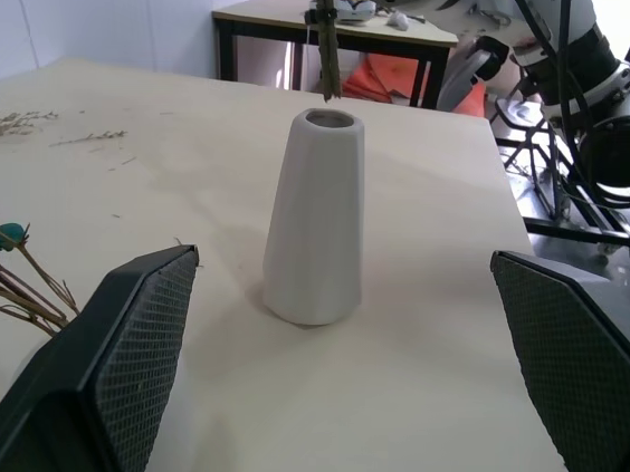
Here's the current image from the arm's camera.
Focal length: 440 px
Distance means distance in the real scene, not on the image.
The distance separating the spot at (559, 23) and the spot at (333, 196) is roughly 20.2 centimeters.
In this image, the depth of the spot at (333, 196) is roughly 26.6 centimeters.
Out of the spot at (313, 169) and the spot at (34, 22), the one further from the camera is the spot at (34, 22).
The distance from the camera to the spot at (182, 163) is 50.8 centimeters.
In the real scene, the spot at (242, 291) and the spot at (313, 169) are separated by 12.7 centimeters, point to point.
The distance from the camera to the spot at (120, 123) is 59.4 centimeters.
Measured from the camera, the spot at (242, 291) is 34.1 centimeters away.
